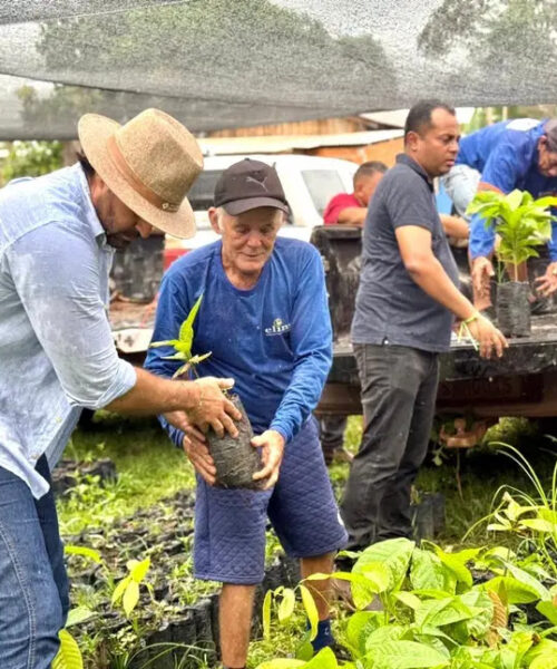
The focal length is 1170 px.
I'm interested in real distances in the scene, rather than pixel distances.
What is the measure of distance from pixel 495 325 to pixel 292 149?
8651mm

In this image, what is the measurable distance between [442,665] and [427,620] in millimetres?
269

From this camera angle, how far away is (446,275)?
511 cm

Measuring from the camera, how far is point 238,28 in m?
4.29

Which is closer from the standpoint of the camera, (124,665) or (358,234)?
(124,665)

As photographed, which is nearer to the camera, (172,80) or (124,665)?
(124,665)

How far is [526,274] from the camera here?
659 centimetres

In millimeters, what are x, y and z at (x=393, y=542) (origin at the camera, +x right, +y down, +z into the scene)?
(337, 607, 3432)

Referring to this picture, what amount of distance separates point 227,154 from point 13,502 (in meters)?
10.6

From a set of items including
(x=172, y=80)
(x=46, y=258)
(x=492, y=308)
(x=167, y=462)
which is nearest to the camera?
(x=46, y=258)

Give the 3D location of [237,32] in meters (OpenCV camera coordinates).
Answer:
(-0.15, -1.11, 4.34)

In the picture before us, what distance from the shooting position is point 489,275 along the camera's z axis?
6.45 m

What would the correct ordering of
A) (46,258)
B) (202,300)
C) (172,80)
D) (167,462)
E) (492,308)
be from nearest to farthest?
(46,258) < (202,300) < (172,80) < (492,308) < (167,462)

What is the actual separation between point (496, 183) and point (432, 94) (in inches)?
69.9

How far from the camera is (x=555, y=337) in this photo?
6016 mm

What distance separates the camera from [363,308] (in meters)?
5.42

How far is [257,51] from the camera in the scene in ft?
15.2

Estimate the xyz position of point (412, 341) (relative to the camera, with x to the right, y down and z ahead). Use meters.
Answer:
(0.60, 0.03, 5.23)

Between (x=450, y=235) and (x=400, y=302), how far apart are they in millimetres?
2718

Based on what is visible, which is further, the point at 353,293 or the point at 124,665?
the point at 353,293

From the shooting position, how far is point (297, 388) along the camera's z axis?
153 inches

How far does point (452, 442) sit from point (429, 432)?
889 millimetres

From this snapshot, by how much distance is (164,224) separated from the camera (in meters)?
3.19
